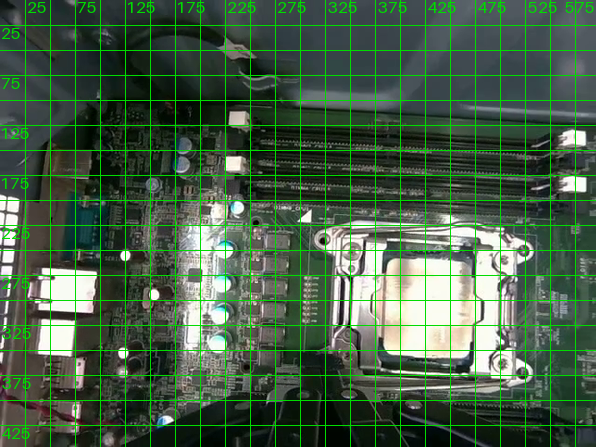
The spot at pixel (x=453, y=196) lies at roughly 6.9 inches from the camera.
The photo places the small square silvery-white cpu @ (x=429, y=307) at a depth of 6.5 inches.
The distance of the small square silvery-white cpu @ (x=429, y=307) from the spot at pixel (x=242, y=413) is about 3.9 inches.
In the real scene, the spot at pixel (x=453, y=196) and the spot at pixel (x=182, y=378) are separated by 6.1 inches, point to point.
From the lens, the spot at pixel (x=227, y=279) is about 6.5 inches away.
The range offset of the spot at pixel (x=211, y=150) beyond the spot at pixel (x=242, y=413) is 2.9 inches.
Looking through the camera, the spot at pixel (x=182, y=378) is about 6.7 inches away.
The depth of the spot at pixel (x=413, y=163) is 6.9 inches.
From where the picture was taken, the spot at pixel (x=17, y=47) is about 3.9 inches away.
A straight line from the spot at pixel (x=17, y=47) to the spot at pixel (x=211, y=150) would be 3.4 inches long.
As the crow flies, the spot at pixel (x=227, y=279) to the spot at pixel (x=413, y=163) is 4.1 inches.
